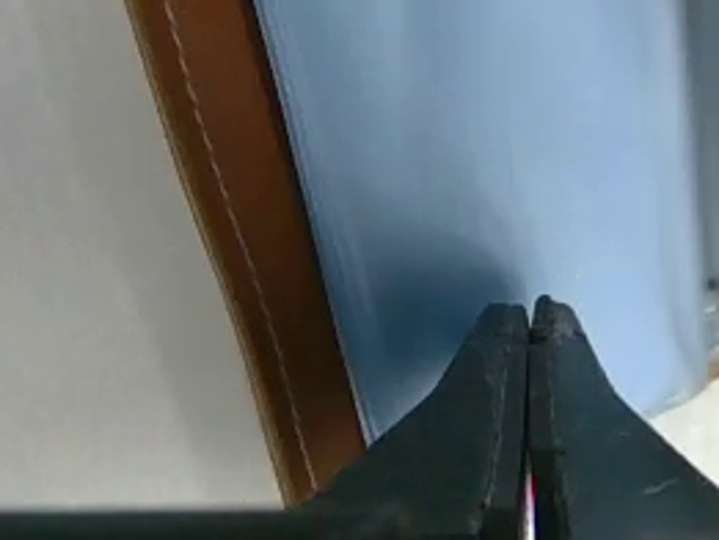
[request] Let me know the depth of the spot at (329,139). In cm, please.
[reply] 13.4 centimetres
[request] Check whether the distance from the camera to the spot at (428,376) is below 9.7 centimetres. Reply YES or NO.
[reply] NO
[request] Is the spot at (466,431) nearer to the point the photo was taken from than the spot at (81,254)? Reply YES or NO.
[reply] YES
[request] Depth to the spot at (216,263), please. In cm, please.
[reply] 14.3 centimetres
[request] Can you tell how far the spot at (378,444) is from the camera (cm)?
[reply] 9.6 centimetres
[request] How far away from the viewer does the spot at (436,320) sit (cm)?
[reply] 14.9 centimetres
